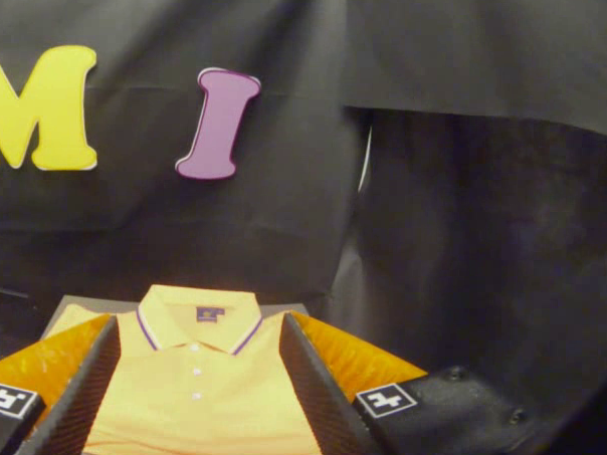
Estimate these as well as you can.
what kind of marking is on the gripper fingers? black and white square fiducial-style markers
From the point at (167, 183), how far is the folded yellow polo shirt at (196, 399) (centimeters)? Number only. 55.2
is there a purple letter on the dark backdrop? yes, a purple I
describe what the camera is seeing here A yellow polo shirt with buttons lies between two orange and black gripper fingers, with a yellow M and a purple I on the black material beyond it.
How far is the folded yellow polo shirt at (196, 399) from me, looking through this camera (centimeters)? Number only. 27.8
